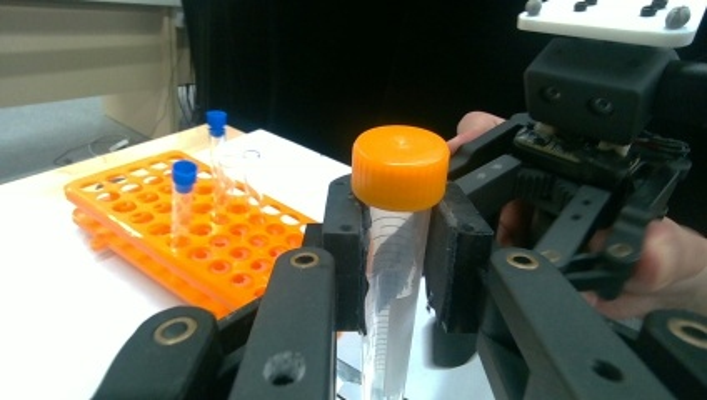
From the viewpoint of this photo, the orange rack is 28.3 centimetres away.
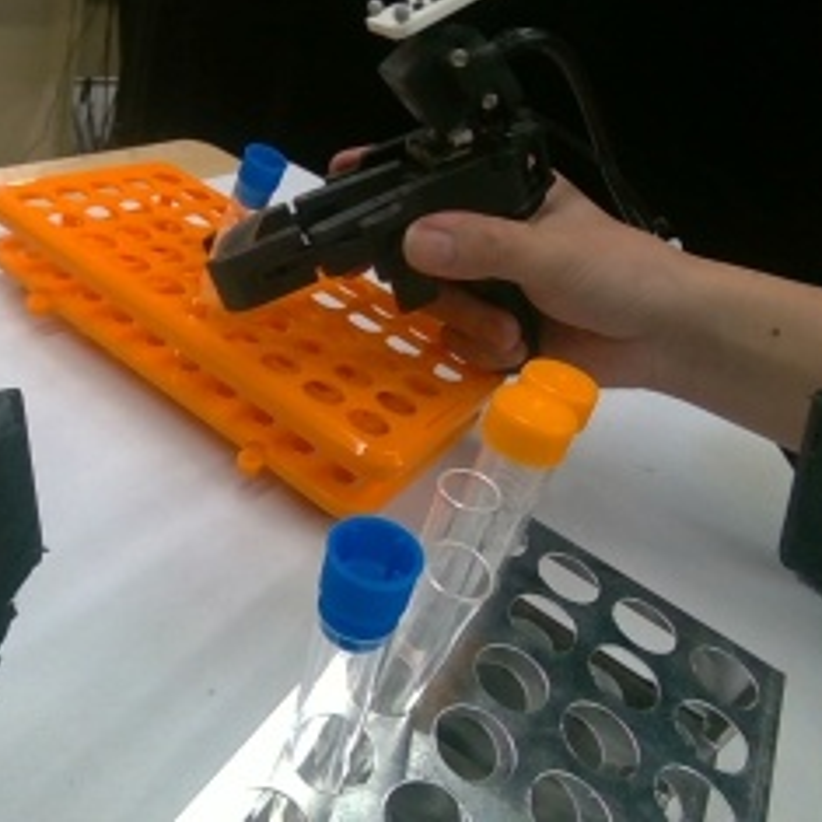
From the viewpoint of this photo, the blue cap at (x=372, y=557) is 13.1 centimetres away.
